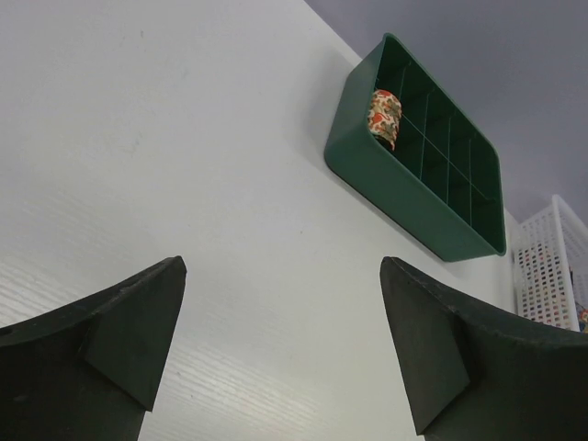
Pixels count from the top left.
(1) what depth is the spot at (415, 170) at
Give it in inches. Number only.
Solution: 19
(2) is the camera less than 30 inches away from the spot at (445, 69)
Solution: yes
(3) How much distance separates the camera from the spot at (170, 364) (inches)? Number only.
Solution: 11
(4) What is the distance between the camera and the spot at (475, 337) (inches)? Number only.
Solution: 3
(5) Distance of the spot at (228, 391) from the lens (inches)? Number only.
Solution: 12
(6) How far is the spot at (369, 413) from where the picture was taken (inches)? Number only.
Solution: 15
